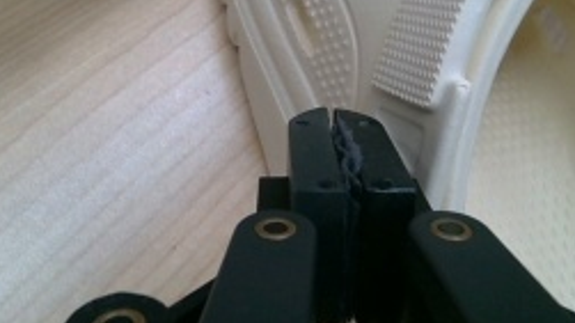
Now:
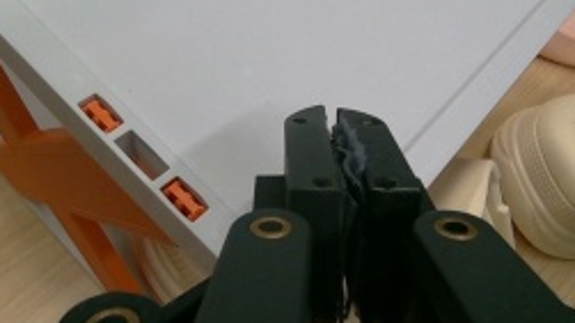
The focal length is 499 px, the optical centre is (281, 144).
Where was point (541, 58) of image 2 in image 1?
out of view
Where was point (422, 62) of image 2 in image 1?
out of view
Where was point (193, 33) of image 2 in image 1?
out of view
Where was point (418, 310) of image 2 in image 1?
on the gripper
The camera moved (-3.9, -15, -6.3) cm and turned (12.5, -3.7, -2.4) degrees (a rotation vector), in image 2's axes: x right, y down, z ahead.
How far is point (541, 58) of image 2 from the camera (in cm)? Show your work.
Same point in image 1: out of view, so can't triangulate
Estimated depth ≈ 42.1 cm
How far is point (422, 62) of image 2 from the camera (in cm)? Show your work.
Same point in image 1: out of view, so can't triangulate
Estimated depth ≈ 14.0 cm
